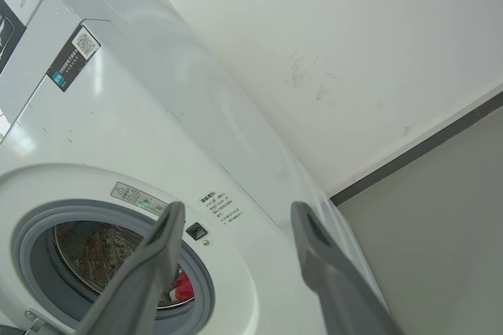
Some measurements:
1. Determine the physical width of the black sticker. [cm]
2.7cm.
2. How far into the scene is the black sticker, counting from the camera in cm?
26.5cm.
